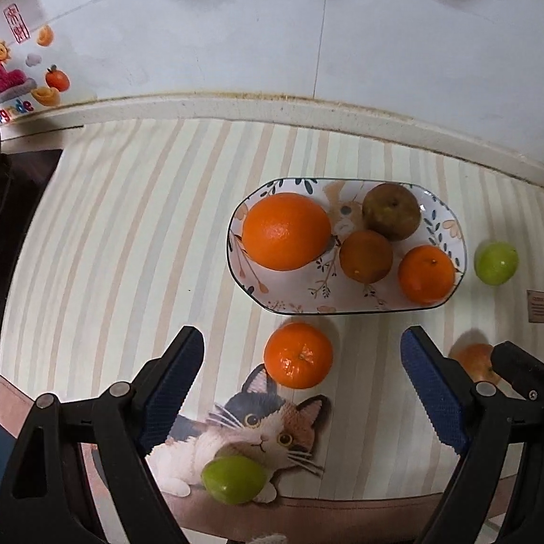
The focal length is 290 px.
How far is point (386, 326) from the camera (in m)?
0.305
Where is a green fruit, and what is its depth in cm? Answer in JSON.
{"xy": [233, 480], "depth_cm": 19.9}
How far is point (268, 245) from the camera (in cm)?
25.9
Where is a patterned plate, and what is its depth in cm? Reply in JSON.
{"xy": [318, 287], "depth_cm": 30.9}
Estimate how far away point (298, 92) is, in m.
0.359
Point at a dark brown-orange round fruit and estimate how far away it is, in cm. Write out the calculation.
Pixel: (365, 255)
Edges: (339, 257), (392, 257)
Span in pixels = 392 - 339 = 53 px
True span ≈ 5.3 cm
Depth = focal length × true span / span in pixels = 290 × 5.3 / 53 = 29.0 cm
